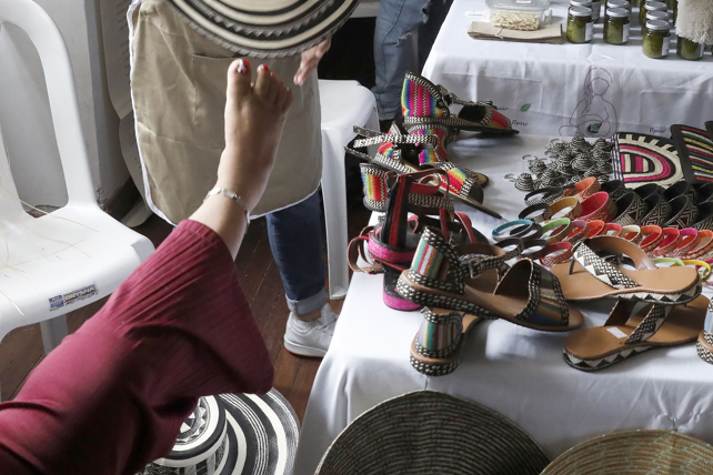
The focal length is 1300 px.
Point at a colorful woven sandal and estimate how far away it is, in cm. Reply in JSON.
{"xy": [476, 292], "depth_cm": 197.3}
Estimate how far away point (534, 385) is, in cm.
189.6
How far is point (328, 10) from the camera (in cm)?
205.3
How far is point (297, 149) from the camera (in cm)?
260.2
